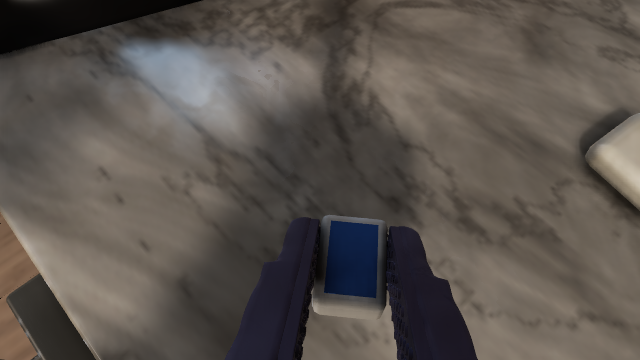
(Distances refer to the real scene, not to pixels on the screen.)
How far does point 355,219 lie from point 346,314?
3.5 centimetres

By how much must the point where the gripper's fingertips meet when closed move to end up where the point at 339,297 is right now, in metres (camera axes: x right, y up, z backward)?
(-0.006, -0.017, 0.018)

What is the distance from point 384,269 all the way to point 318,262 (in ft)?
0.08

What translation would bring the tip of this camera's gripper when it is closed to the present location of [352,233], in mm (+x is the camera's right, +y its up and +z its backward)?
(0, 4, 6)

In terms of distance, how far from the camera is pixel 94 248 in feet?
0.71

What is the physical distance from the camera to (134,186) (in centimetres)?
23.4

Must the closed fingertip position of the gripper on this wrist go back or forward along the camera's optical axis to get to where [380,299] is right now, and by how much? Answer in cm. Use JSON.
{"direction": "back", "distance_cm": 1.8}

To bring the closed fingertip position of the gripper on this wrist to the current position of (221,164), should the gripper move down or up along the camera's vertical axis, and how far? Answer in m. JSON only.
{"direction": "up", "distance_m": 0.033}

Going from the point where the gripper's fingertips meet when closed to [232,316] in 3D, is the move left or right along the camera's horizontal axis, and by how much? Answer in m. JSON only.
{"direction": "left", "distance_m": 0.054}

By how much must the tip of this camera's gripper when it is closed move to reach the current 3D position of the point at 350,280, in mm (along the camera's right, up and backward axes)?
(-2, -11, 16)

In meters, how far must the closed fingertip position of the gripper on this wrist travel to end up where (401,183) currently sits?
0.09

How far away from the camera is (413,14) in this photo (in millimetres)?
308

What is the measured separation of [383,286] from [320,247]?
2.7 cm

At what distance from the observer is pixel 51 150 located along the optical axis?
24.3 cm

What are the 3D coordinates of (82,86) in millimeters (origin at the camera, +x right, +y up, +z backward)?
(-147, 58, -265)

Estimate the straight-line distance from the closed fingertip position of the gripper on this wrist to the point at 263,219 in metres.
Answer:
0.08

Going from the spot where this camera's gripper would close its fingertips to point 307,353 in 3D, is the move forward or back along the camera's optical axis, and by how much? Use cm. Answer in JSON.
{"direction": "forward", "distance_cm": 3.2}

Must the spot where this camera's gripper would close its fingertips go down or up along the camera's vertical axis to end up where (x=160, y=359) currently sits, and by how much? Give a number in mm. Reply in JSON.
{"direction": "down", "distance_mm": 57}

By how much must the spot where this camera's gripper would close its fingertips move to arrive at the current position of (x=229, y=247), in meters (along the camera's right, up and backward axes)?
(-0.059, -0.011, -0.054)

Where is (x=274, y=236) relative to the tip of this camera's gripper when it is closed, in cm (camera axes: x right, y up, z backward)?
(-3.6, -0.6, -5.8)
